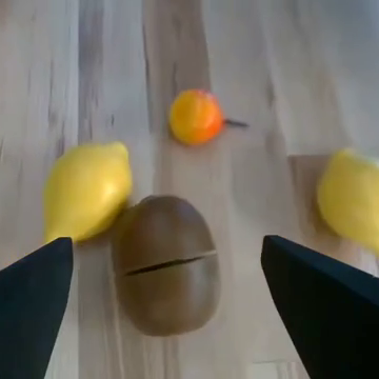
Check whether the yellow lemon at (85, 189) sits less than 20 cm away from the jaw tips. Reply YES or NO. YES
